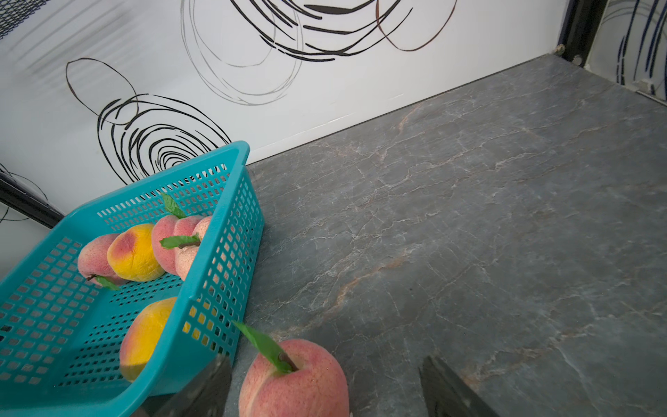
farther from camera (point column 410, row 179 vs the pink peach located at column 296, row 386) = Point column 410, row 179.
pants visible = 0.
